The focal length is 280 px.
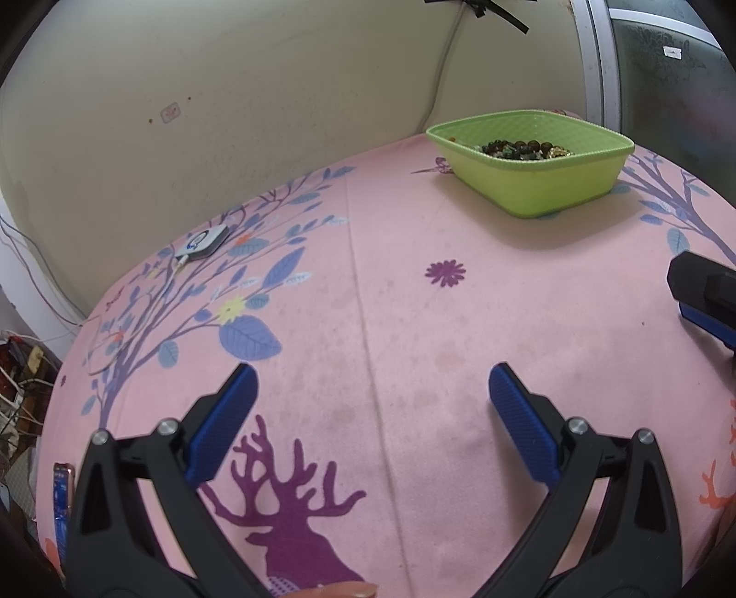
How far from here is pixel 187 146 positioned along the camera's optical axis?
33.5 cm

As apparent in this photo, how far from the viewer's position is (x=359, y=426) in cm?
12.5

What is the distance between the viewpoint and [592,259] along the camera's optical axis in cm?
14.8

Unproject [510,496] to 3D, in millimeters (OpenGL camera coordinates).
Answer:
(56, -82, -81)

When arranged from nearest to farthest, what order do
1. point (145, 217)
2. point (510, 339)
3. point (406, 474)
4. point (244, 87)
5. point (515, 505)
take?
point (515, 505), point (406, 474), point (510, 339), point (244, 87), point (145, 217)

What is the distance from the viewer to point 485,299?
156 millimetres

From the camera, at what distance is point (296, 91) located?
1.075 ft

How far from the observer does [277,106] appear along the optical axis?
33.7 centimetres

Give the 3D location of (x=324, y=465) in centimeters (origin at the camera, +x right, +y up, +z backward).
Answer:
(-2.2, -8.2, -11.4)

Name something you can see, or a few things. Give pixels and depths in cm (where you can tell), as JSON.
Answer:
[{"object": "lime-green plastic basket", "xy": [543, 182], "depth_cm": 16.1}, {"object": "cable", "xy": [183, 261]}, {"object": "pink patterned cloth", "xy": [414, 322], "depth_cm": 16.0}]

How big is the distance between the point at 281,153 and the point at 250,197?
0.093 m

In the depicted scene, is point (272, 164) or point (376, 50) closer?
point (376, 50)

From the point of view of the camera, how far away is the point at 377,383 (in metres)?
0.139

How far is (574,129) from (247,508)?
43.0 centimetres

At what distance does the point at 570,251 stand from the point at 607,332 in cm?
6.9

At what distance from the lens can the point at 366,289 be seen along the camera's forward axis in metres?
0.191

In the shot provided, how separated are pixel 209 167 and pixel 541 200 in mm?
453

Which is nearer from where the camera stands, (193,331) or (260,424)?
(260,424)
